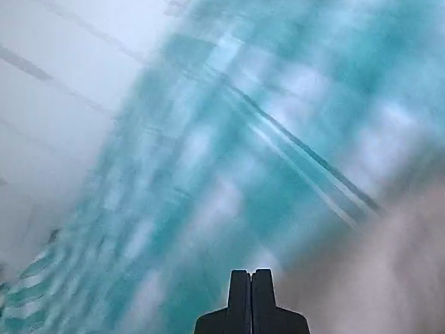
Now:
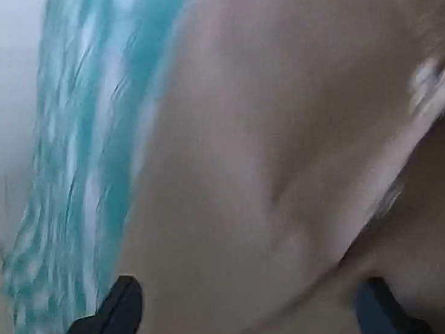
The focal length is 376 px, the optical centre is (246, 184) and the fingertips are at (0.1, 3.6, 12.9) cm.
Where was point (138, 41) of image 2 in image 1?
[266, 188]
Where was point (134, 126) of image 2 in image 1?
[235, 262]
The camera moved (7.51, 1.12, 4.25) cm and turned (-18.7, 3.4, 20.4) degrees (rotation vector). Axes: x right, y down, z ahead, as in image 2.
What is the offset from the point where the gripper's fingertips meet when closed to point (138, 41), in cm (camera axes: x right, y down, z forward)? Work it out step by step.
In image 1: (266, 188)
Lens distortion: too large to triangulate
Estimated depth ~ 30.3 cm
Right of the camera ~ -9.4 cm
Down from the camera ~ -12.5 cm
From the fingertips = (right, down, depth) - fingertips = (-9.4, -12.5, 30.3) - (0.1, 3.6, 12.9) = (-9.5, -16.1, 17.4) cm
Between the fingers? no
